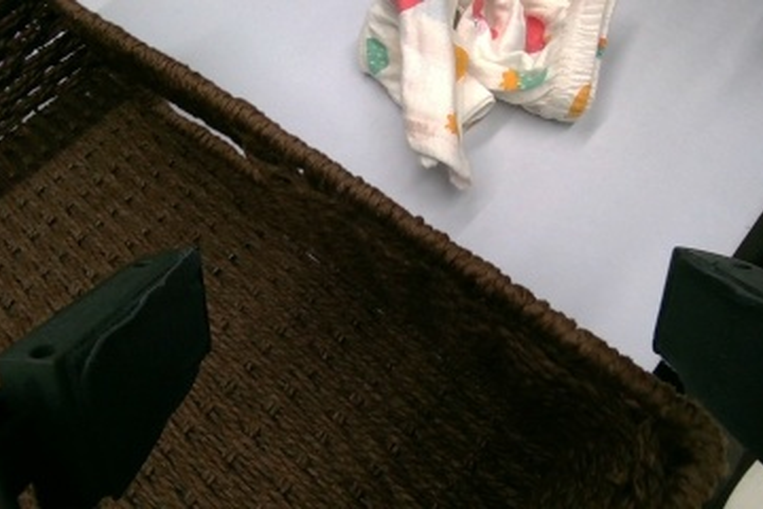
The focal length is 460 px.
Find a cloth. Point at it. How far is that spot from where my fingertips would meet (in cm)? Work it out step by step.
Where the fingertips would meet: pixel (437, 263), depth: about 11.2 cm
Cloth: pixel (456, 54), depth: about 24.6 cm
Forward = object depth - fingertip depth = 24.6 - 11.2 = 13.4 cm
Right of the fingertips: about 2.2 cm
Down from the fingertips: about -10.9 cm
Total distance = sqrt(forward^2 + right^2 + down^2) = sqrt(13.4^2 + 2.2^2 + (-10.9)^2) = 17.4 cm
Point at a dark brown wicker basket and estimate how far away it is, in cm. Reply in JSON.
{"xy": [403, 389], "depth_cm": 21.0}
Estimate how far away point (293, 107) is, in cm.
28.7
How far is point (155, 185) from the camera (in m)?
0.271
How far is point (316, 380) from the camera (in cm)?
21.6
